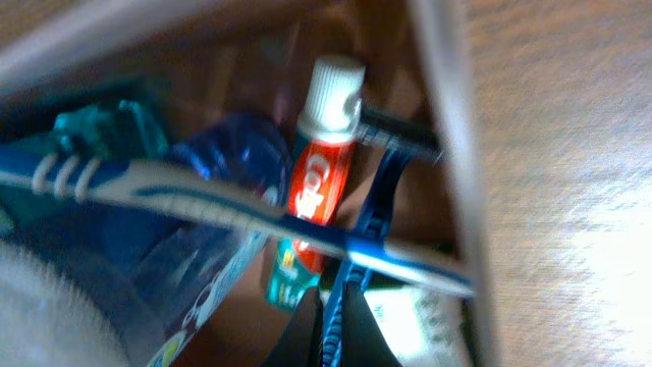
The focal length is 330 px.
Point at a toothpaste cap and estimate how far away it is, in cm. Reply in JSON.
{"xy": [333, 102], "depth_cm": 10.4}
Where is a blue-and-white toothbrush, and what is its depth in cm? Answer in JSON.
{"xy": [159, 188], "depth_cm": 6.8}
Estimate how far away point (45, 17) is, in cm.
16.0
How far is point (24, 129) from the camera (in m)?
0.132
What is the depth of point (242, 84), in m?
0.136
